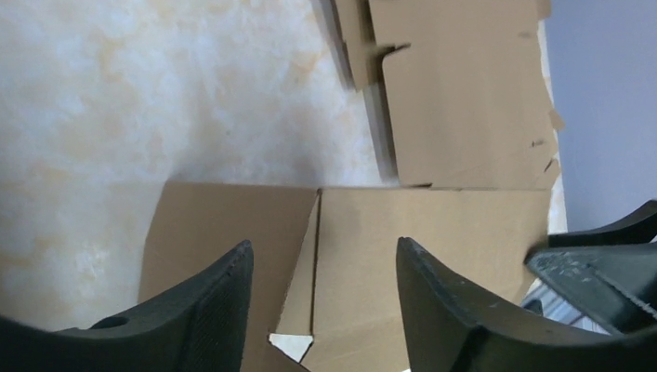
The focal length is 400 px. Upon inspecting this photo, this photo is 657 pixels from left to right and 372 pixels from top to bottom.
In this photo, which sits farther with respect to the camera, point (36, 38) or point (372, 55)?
point (372, 55)

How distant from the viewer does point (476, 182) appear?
23.54 inches

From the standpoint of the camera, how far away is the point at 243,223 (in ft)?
0.640

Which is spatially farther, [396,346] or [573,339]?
[396,346]

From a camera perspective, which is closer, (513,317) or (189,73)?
(513,317)

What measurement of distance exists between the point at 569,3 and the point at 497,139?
34.6 cm

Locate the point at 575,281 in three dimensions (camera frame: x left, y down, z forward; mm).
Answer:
(-155, 60, 249)

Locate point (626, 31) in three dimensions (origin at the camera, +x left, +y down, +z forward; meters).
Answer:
(-0.514, -0.267, 0.692)

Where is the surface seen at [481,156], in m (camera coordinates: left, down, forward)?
(-0.230, -0.044, 0.604)

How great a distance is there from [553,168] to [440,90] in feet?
1.090

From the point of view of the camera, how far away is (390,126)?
0.530 meters

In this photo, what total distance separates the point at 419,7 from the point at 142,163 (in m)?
0.386

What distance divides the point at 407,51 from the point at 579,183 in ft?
1.803

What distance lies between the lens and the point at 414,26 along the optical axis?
0.514 metres

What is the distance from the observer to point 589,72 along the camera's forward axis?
0.752 m

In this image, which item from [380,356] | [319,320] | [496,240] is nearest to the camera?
[319,320]

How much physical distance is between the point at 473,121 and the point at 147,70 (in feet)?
1.444

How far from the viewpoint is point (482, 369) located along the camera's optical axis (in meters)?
0.058

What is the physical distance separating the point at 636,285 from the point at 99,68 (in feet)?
1.404

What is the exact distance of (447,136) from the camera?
55.7 centimetres

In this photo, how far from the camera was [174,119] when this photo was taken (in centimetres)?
37.6

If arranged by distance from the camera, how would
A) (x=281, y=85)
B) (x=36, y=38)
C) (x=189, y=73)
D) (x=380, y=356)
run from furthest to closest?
(x=281, y=85)
(x=189, y=73)
(x=36, y=38)
(x=380, y=356)

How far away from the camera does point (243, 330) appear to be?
4.31 inches
